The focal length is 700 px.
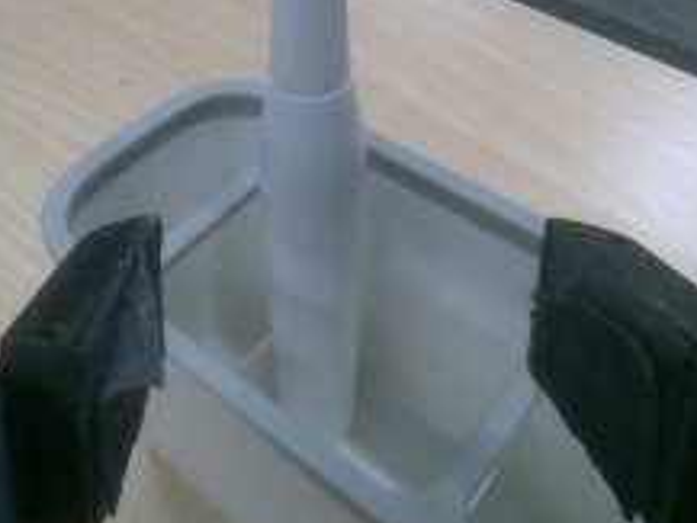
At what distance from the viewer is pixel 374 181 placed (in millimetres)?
181

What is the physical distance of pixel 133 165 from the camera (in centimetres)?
17.5

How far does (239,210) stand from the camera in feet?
0.546

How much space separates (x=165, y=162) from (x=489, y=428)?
0.108 metres

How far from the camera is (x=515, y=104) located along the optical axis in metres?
0.360

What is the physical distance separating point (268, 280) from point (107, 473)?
0.333 ft

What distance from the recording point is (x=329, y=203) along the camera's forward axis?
0.478 ft

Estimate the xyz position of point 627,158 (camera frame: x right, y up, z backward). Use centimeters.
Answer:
(13.1, 4.9, -34.1)

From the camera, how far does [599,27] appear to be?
5.364ft

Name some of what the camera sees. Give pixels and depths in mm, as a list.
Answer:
- slim white plastic utensil handle (313,232): 152 mm

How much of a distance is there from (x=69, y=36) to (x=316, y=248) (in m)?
0.298

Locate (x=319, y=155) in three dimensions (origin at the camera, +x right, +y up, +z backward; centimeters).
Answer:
(-0.6, 2.1, -13.5)

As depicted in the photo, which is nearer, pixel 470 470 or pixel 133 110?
pixel 470 470

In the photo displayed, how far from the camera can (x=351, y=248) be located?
0.160 m

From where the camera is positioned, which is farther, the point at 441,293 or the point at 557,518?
the point at 557,518

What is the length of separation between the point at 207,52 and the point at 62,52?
3.19 inches

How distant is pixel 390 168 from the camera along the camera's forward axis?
174 mm

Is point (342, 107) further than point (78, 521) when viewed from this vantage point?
Yes
